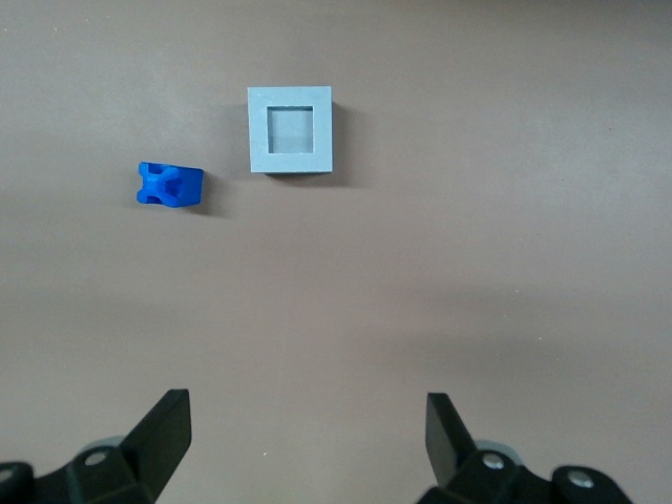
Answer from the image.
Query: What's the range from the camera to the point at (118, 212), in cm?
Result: approximately 53.1 cm
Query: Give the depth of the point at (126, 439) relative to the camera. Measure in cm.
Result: approximately 10.5 cm
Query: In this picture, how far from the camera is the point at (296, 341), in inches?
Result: approximately 22.2 in
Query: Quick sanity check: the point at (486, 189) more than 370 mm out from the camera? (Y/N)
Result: Y
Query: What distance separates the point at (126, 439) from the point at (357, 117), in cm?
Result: approximately 47.4 cm
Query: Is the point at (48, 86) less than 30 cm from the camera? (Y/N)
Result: N
